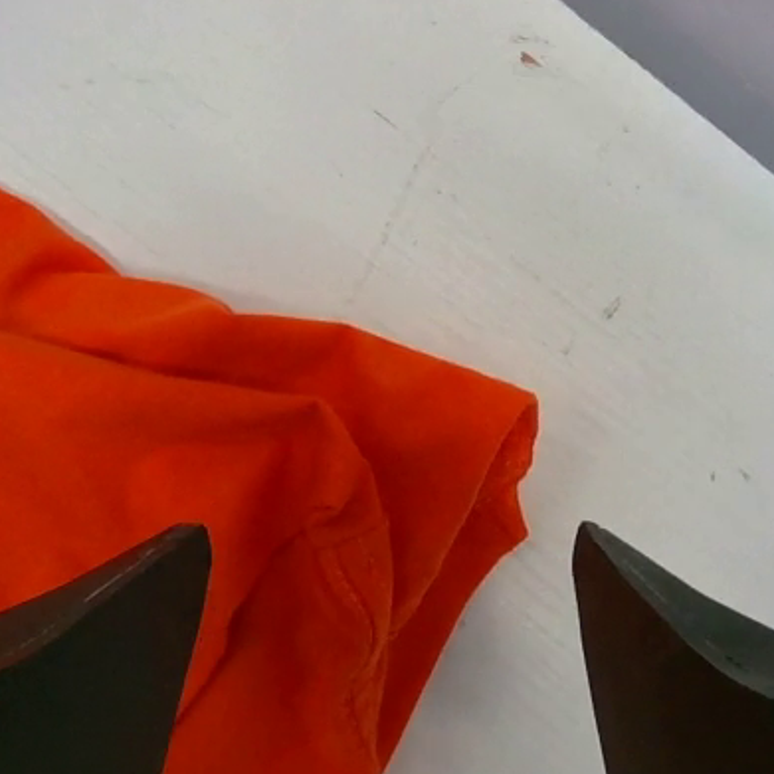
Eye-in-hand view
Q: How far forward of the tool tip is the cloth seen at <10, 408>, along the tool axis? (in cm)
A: About 4.8 centimeters
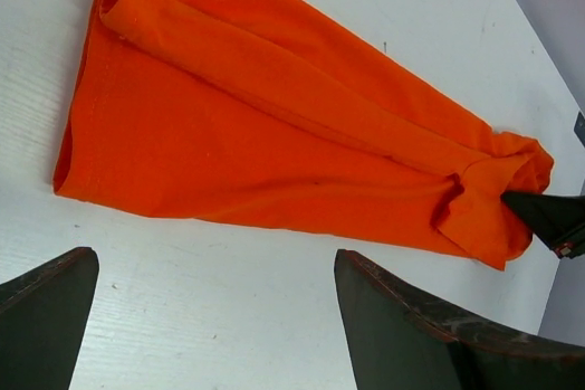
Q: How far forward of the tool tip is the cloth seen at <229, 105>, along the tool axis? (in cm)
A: About 16.3 centimeters
